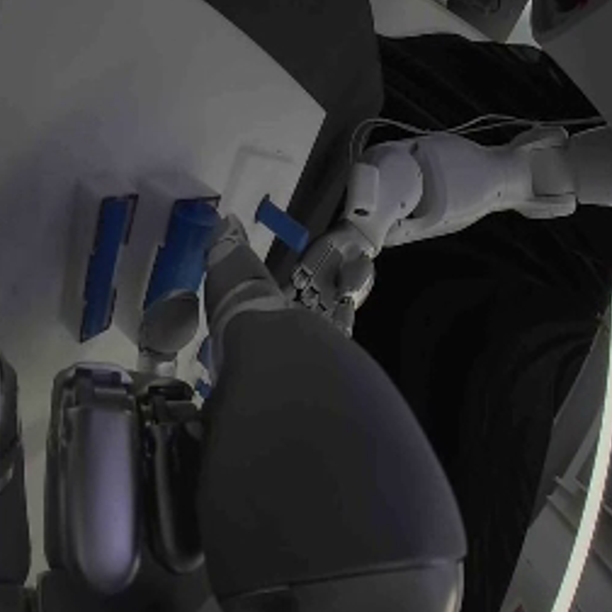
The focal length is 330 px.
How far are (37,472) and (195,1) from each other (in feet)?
0.669

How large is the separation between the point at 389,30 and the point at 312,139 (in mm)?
1382

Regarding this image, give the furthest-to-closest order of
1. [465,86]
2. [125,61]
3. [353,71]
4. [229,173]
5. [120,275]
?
[465,86]
[353,71]
[229,173]
[120,275]
[125,61]

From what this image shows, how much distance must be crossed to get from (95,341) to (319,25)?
0.241m

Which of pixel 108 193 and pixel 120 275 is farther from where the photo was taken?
pixel 120 275

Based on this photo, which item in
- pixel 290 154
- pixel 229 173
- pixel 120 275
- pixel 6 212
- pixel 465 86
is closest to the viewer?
pixel 6 212

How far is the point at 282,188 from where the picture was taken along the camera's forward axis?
0.308 m

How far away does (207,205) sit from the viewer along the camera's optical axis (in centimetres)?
15.0

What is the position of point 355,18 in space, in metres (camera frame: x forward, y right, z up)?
(0.293, 0.065, 0.229)

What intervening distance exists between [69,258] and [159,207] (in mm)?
41

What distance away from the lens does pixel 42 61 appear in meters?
0.062

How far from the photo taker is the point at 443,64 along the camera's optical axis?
1285 millimetres

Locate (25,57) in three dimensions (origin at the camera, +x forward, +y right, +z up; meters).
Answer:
(0.056, -0.069, 0.057)

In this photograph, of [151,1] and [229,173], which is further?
[229,173]

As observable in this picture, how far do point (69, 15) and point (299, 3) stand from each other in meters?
0.164

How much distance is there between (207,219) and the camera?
142mm

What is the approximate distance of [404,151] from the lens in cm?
47.0

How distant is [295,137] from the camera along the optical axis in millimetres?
286

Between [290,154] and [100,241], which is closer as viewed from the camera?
[100,241]

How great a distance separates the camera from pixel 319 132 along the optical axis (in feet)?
1.163

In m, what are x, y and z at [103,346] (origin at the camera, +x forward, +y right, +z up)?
(0.154, -0.110, -0.017)

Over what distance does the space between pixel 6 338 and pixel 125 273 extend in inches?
2.19

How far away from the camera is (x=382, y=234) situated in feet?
1.501
